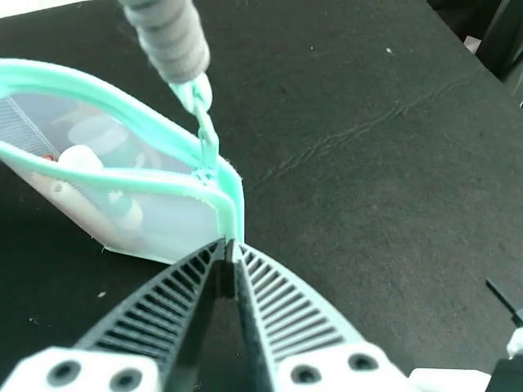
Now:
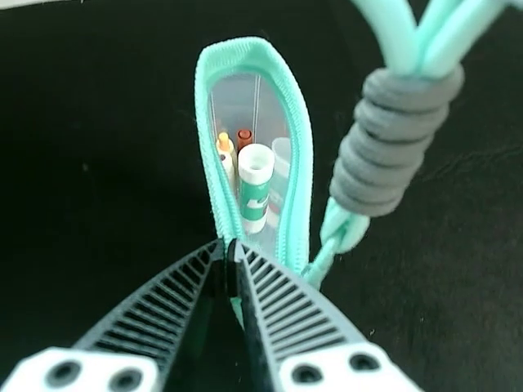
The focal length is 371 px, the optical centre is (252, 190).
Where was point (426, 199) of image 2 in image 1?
[294, 185]
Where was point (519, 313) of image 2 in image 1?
[392, 268]
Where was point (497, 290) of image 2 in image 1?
[368, 251]
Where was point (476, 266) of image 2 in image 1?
[347, 234]
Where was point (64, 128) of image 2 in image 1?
out of view
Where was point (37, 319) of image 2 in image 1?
out of view
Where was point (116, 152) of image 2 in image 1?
out of view
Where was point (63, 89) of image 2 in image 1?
out of view
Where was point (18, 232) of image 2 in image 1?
out of view
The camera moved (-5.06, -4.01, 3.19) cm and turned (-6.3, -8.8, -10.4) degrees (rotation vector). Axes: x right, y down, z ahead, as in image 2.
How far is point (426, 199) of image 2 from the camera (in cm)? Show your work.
Match in image 1: (294, 185)
Lens distortion: small
With the camera's turn undone = (294, 185) rotated by (6.3, 8.8, 10.4) degrees = (357, 157)
Parallax in x = 357 - 426 = -69 px
Pixels from centre = 357 - 252 = 105 px
Depth = (focal length * move right - pixels from centre * move ahead) / parallax = (371 * (-5.06) - 105 * 3.19) / (-69) = (-1877.26 - 334.95) / (-69) = -2212.21 / (-69) = 32.1 cm
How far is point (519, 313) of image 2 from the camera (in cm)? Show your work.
Match in image 1: (392, 268)
Lens distortion: small
With the camera's turn undone = (392, 268) rotated by (6.3, 8.8, 10.4) degrees = (443, 261)
Parallax in x = 443 - 519 = -76 px
Pixels from centre = 443 - 252 = 191 px
Depth = (focal length * move right - pixels from centre * move ahead) / parallax = (371 * (-5.06) - 191 * 3.19) / (-76) = (-1877.26 - 609.29) / (-76) = -2486.55 / (-76) = 32.7 cm
